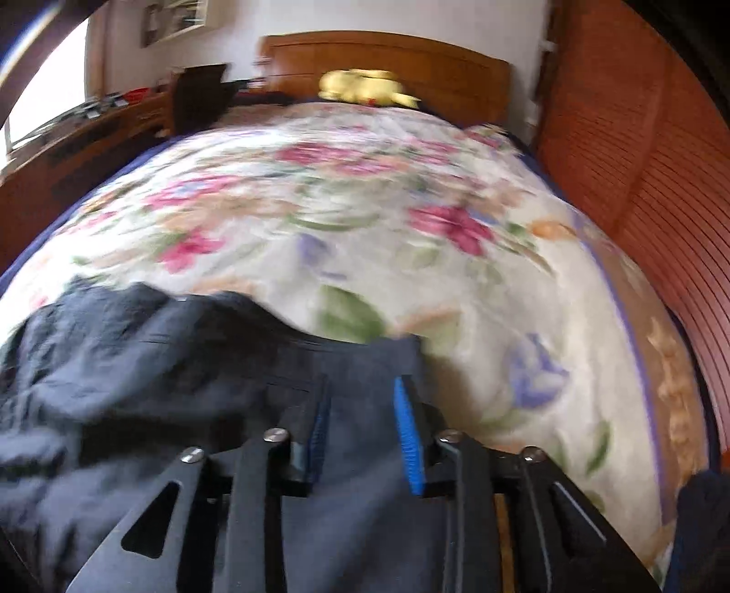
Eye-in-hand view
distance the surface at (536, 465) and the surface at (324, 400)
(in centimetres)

Somewhere around 7.0 cm.

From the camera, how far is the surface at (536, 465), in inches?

2.4 in or so.

